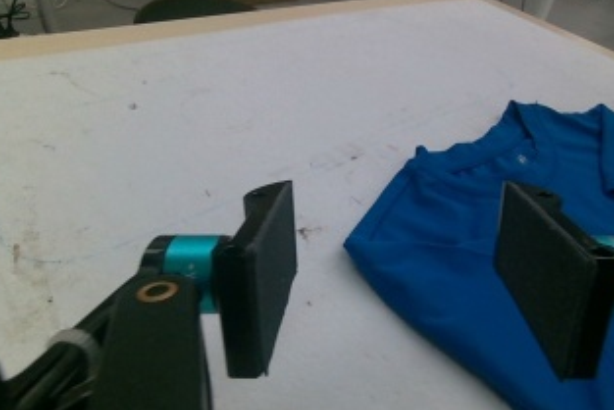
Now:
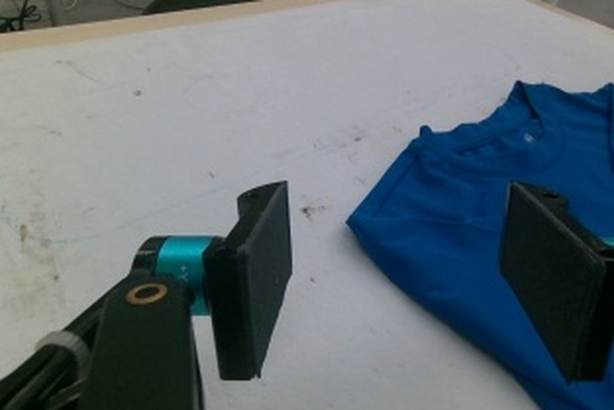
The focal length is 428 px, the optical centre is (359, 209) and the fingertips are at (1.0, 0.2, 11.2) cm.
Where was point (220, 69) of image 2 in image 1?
[217, 83]
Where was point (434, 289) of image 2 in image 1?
[431, 315]
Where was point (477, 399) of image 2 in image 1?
out of view
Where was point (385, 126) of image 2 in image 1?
[381, 144]
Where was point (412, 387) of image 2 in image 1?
out of view
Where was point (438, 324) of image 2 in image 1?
[434, 351]
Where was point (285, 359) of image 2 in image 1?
[281, 386]
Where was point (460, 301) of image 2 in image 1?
[456, 326]
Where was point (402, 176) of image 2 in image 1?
[398, 197]
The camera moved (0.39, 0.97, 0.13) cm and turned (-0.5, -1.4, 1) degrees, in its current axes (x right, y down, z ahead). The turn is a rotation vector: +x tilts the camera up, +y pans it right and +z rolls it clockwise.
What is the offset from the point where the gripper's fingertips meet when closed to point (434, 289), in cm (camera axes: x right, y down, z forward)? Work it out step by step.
In image 1: (431, 315)
Lens distortion: small
Corrected for the turn = (431, 315) rotated by (0.5, 1.4, -1) degrees = (443, 310)
Shift in y = 310 − 289 = 21 px
Pixels from centre = 310 − 209 = 101 px
Depth = (focal length × move down − pixels from centre × move ahead) / shift = (428 × 0.97 − 101 × 0.13) / 21 = (415.16 − 13.13) / 21 = 402.03 / 21 = 19.1 cm
Right of the camera = (x − centre x) × depth / focal length = (434 − 359) × 19.1 / 428 = 3.3 cm
Down from the camera = (y − centre y) × depth / focal length = (289 − 209) × 19.1 / 428 = 3.6 cm
From the fingertips = (right, down, depth) − fingertips = (3.3, 3.6, 19.1) − (1.0, 0.2, 11.2) = (2.3, 3.4, 7.9) cm
Between the fingers? no
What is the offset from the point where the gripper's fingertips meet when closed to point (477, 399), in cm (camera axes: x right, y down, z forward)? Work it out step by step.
In image 1: out of view, so can't triangulate
Depth ≈ 16.3 cm
Right of the camera = (x − centre x) × depth / focal length = (477 − 359) × 16.3 / 428 = 4.5 cm
Down from the camera = (y − centre y) × depth / focal length = (399 − 209) × 16.3 / 428 = 7.2 cm
From the fingertips = (right, down, depth) − fingertips = (4.5, 7.2, 16.3) − (1.0, 0.2, 11.2) = (3.5, 7.0, 5.1) cm
Between the fingers? no
